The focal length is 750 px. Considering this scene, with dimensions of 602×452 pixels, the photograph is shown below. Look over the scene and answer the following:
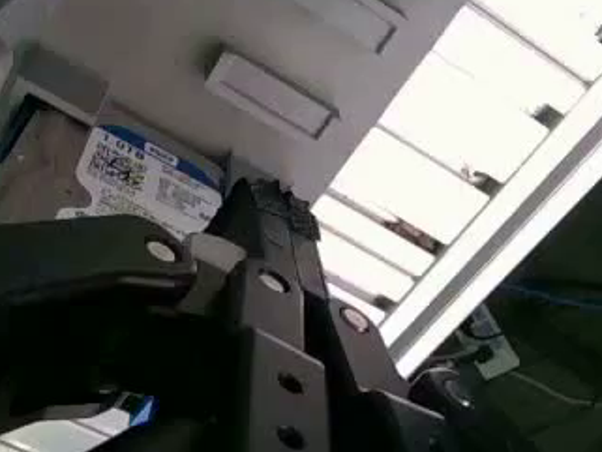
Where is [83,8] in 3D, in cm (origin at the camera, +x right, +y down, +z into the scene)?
(-8.9, -8.9, 30.1)

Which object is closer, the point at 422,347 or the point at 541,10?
the point at 541,10

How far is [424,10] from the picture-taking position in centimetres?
31.5

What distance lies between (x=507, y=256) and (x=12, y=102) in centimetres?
24.7

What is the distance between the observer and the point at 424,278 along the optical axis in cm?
39.0

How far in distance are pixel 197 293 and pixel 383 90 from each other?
233 mm

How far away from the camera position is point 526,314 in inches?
56.46

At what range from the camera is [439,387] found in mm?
118

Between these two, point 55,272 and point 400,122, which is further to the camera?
point 400,122

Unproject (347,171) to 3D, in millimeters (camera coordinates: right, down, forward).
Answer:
(21, -25, 355)

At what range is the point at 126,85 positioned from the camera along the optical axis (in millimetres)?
317

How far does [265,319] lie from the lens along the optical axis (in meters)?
0.107

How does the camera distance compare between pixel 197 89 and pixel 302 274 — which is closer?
pixel 302 274

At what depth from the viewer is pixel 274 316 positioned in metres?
0.110

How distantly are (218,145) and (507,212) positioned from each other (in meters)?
0.145

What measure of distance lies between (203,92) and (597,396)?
1.441 metres

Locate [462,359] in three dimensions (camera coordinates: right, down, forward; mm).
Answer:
(305, 256, 1452)

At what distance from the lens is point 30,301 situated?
3.44 inches

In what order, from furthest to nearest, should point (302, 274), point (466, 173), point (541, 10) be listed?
point (466, 173) → point (541, 10) → point (302, 274)

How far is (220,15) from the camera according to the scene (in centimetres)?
30.7

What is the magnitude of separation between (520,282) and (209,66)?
45.51 inches

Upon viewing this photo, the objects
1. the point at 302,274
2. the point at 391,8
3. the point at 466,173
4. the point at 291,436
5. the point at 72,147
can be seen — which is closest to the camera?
the point at 291,436

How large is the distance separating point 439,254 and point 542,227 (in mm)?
50
